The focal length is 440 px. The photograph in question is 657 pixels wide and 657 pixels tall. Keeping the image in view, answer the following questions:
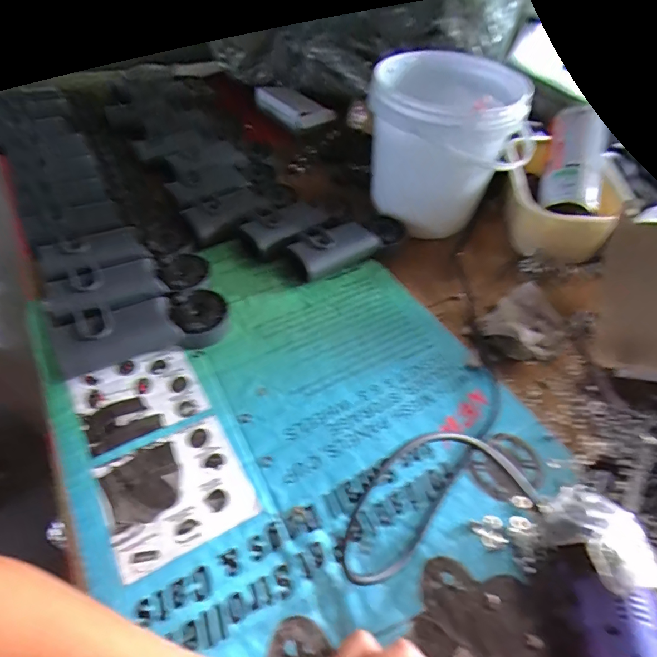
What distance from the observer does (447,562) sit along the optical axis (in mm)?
326

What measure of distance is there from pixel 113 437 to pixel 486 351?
1.205 ft

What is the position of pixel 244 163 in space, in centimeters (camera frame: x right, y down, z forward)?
(-12.2, -23.8, 63.3)

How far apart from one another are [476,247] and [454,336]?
16.9 centimetres

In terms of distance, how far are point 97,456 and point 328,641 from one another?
0.755 ft

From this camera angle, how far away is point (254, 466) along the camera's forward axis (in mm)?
371

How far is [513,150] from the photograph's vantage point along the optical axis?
59.4cm

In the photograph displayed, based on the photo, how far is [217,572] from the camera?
12.40 inches

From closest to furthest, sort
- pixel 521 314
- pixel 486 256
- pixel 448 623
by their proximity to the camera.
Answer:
pixel 448 623, pixel 521 314, pixel 486 256

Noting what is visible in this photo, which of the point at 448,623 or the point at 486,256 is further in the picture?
the point at 486,256

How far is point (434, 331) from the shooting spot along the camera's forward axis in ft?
1.585

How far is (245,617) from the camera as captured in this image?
297 millimetres

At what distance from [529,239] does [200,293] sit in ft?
1.329

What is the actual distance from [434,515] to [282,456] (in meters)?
0.133

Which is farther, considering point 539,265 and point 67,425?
point 539,265

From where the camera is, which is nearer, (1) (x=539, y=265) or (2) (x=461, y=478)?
(2) (x=461, y=478)

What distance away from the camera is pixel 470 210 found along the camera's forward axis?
0.576 meters

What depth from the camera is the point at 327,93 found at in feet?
2.829

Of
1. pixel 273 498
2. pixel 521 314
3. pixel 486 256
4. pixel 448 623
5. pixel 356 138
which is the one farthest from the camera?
pixel 356 138

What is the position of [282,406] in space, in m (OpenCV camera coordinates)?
(-0.043, 0.072, 0.408)

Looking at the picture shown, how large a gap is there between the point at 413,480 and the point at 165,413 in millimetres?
228

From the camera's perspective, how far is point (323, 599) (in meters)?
0.307

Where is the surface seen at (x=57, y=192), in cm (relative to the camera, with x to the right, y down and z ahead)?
(-31.6, -15.9, 51.0)
